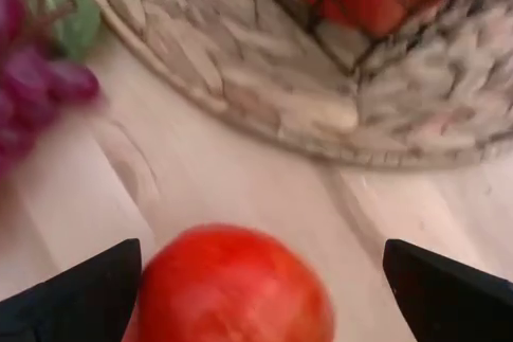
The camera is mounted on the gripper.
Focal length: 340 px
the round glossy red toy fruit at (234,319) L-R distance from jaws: left: 11 millimeters
